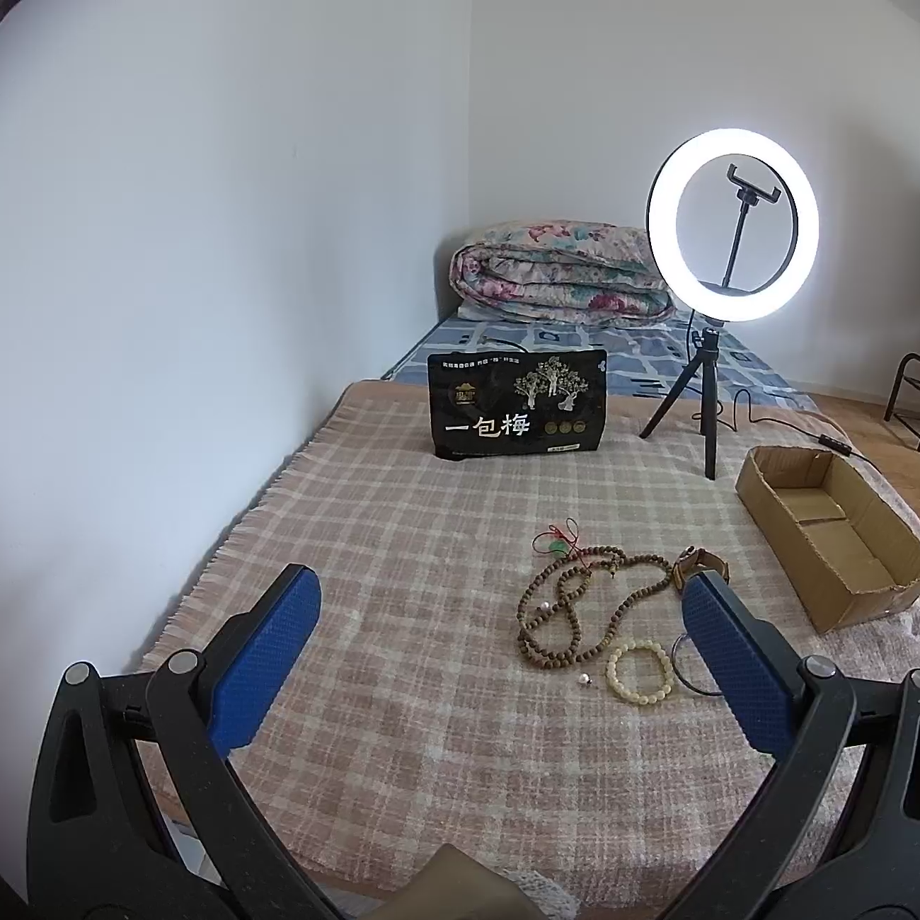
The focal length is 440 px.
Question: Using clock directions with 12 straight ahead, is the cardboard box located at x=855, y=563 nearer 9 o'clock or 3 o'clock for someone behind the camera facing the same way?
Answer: 3 o'clock

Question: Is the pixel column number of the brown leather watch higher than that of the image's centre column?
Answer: Yes

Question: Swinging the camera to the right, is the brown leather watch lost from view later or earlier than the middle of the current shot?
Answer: Later

